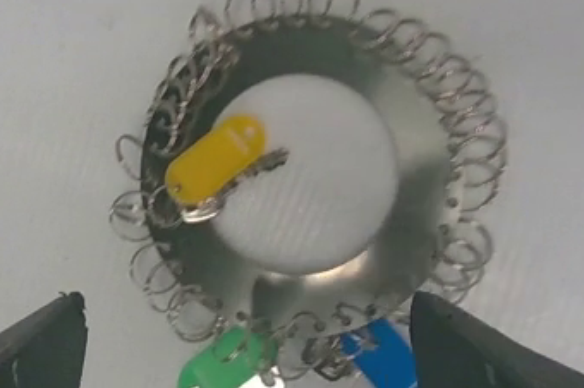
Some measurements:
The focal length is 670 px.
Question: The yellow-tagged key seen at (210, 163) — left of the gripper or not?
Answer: yes

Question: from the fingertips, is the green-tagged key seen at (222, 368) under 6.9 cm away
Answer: no

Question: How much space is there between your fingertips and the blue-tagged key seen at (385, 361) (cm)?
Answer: 14.5 cm

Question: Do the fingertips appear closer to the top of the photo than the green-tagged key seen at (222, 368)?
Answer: yes

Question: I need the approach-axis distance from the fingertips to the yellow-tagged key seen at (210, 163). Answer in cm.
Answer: 12.5 cm

